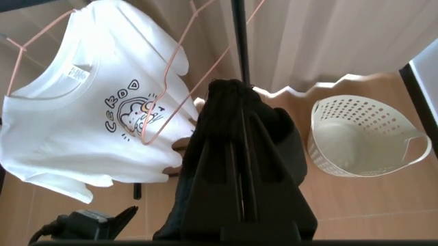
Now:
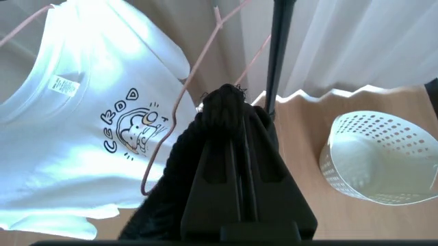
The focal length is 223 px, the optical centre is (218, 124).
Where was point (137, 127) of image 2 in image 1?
[136, 113]
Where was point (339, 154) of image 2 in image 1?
[324, 139]
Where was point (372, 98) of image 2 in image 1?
[353, 86]
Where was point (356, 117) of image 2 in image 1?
[335, 101]
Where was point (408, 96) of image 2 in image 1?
[385, 83]
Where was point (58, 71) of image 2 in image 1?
[74, 61]
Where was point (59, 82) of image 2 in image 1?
[74, 70]
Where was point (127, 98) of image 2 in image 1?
[129, 88]
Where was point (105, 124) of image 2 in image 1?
[108, 108]
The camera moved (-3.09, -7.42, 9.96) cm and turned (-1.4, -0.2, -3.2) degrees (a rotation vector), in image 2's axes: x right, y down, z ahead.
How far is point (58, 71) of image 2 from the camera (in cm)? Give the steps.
Same point in image 1: (74, 61)
Lens distortion: small
With the camera's turn undone = (74, 61) rotated by (1.4, 0.2, 3.2) degrees = (78, 47)
Disparity in y = 47 − 71 = -24 px
Pixels from centre = 47 − 124 = -77 px
Depth = (focal length × move down − pixels from centre × move ahead) / disparity = (223 × (-7.42) − (-77) × 9.96) / (-24) = (-1654.66 − (-766.92)) / (-24) = -887.74 / (-24) = 37.0 cm
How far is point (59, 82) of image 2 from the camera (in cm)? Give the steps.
Same point in image 1: (74, 70)
Lens distortion: small
With the camera's turn undone = (74, 70) rotated by (1.4, 0.2, 3.2) degrees = (78, 56)
Disparity in y = 56 − 82 = -26 px
Pixels from centre = 56 − 124 = -68 px
Depth = (focal length × move down − pixels from centre × move ahead) / disparity = (223 × (-7.42) − (-68) × 9.96) / (-26) = (-1654.66 − (-677.28)) / (-26) = -977.38 / (-26) = 37.6 cm
